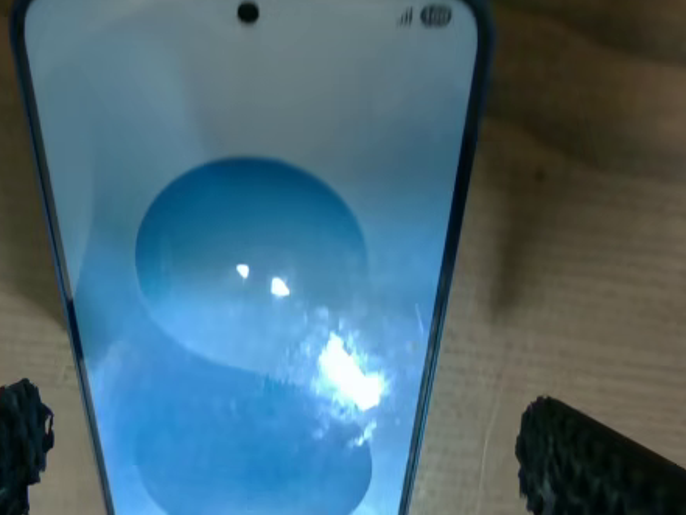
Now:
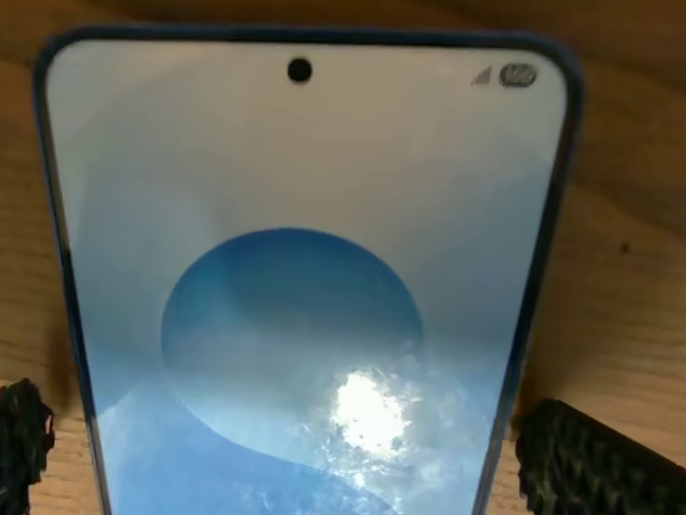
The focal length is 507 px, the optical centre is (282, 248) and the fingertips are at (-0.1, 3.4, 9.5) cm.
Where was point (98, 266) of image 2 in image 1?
[78, 193]
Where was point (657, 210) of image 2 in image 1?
[566, 140]
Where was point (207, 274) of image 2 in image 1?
[176, 200]
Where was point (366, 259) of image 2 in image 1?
[316, 185]
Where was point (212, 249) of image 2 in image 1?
[179, 176]
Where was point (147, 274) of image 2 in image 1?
[121, 200]
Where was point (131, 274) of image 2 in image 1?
[107, 202]
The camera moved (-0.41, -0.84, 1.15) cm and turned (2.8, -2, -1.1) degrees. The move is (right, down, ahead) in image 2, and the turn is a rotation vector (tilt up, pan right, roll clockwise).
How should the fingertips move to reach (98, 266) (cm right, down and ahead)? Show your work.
Same point in image 1: (78, 193)
Lens distortion: small
Corrected for the turn = (78, 193) rotated by (-2.8, 2, 1.1) degrees = (100, 215)
Parallax in y = 215 - 266 = -51 px
Pixels from centre = 215 - 248 = -33 px
Depth = (focal length * move down - pixels from centre * move ahead) / parallax = (507 * (-0.84) - (-33) * 1.15) / (-51) = (-425.88 - (-37.95)) / (-51) = -387.93 / (-51) = 7.6 cm
Right of the camera = (x - centre x) * depth / focal length = (98 - 282) * 7.6 / 507 = -2.8 cm
Down from the camera = (y - centre y) * depth / focal length = (266 - 248) * 7.6 / 507 = 0.3 cm
From the fingertips = (right, down, depth) - fingertips = (-2.8, 0.3, 7.6) - (-0.1, 3.4, 9.5) = (-2.7, -3.1, -1.9) cm
Would closing now pinch that exact spot? no
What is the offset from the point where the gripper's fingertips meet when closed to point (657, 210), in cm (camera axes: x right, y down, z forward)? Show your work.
Same point in image 1: (566, 140)
Lens distortion: small
Corrected for the turn = (566, 140) rotated by (-2.8, 2, 1.1) degrees = (589, 169)
Parallax in x = 589 - 657 = -68 px
Pixels from centre = 589 - 282 = 307 px
Depth = (focal length * move right - pixels from centre * move ahead) / parallax = (507 * (-0.41) - 307 * 1.15) / (-68) = (-207.87 - 353.05) / (-68) = -560.92 / (-68) = 8.2 cm
Right of the camera = (x - centre x) * depth / focal length = (657 - 282) * 8.2 / 507 = 6.1 cm
Down from the camera = (y - centre y) * depth / focal length = (210 - 248) * 8.2 / 507 = -0.6 cm
From the fingertips = (right, down, depth) - fingertips = (6.1, -0.6, 8.2) - (-0.1, 3.4, 9.5) = (6.2, -4.0, -1.3) cm
Would closing now pinch that exact spot? no
